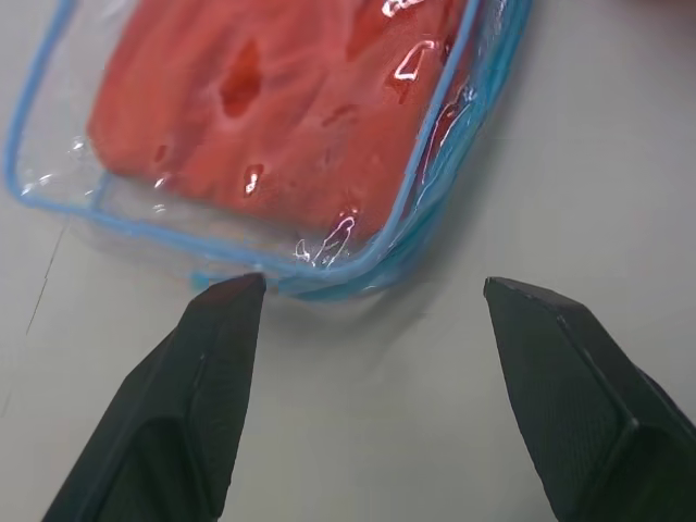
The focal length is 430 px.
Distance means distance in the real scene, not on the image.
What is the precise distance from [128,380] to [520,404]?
0.228ft

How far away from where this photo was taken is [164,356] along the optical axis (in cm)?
6.5

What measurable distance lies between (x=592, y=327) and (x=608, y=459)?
0.067 ft

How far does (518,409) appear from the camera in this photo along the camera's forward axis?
0.084m

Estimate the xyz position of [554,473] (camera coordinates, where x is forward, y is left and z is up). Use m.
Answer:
(0.071, -0.035, -0.036)

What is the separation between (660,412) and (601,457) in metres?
0.010

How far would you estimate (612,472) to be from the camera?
0.060 metres

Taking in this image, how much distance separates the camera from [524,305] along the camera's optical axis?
8.3 cm

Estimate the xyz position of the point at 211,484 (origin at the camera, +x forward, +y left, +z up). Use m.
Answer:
(0.065, 0.021, -0.034)

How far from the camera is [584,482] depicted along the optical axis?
0.064m

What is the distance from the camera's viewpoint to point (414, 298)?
0.526ft

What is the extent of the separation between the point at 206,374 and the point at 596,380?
57 millimetres

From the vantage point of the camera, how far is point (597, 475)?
62 millimetres

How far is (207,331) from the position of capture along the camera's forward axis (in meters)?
0.069

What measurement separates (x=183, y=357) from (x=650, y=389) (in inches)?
2.71

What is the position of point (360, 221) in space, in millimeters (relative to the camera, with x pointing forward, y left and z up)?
(150, -4, 14)

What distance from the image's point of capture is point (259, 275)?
0.312 ft
